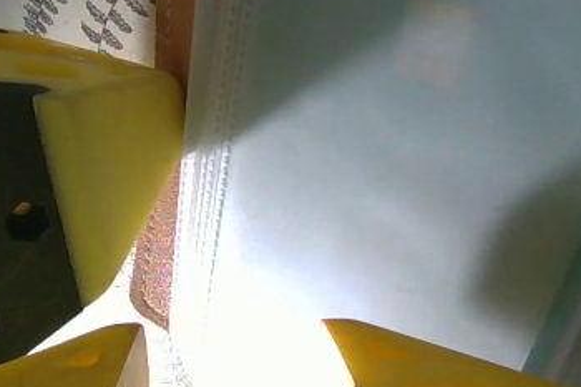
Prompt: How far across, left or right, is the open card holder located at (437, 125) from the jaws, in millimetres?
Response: I'd say 29mm right.

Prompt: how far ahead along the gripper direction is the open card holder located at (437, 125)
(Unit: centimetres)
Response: The open card holder located at (437, 125) is 1.3cm ahead.

